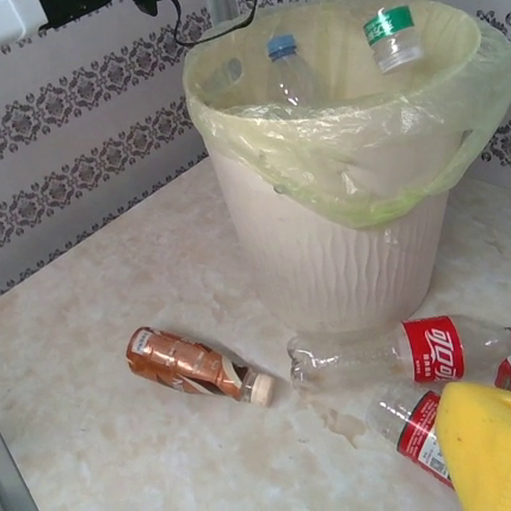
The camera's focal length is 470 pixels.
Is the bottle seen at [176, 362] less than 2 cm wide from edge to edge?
No.
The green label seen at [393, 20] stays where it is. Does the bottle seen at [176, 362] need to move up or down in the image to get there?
Up.
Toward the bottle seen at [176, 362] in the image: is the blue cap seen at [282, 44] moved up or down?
Down.
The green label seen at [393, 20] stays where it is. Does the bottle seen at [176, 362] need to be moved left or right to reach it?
Right.
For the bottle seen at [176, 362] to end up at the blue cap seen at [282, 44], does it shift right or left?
Right.
